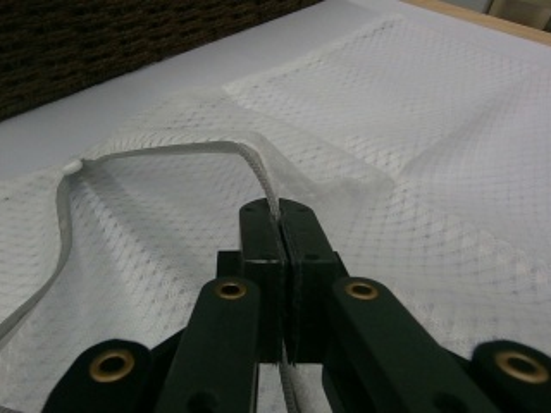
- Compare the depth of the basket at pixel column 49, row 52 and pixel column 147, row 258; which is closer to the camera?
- pixel column 147, row 258
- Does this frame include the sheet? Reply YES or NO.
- YES
